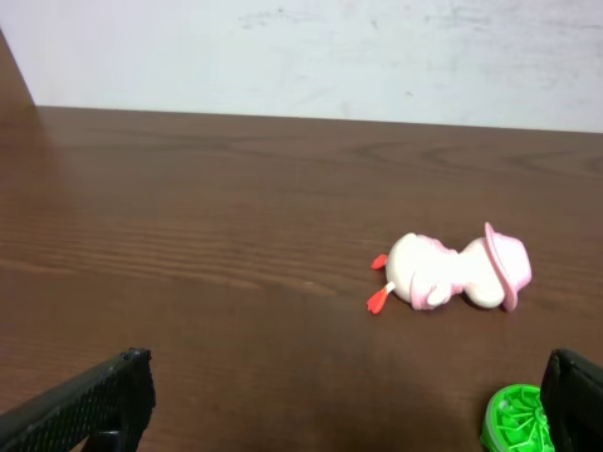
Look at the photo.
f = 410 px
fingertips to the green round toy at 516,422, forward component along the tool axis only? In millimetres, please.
About 80 mm.
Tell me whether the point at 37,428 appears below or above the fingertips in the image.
Below.
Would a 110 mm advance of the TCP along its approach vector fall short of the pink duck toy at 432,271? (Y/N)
Y.
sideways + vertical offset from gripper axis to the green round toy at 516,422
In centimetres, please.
9.6 cm right / 12.0 cm down.
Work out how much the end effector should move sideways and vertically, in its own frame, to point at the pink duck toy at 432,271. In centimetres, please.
6.6 cm right / 8.9 cm down.
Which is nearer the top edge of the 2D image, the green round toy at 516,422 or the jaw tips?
The jaw tips.
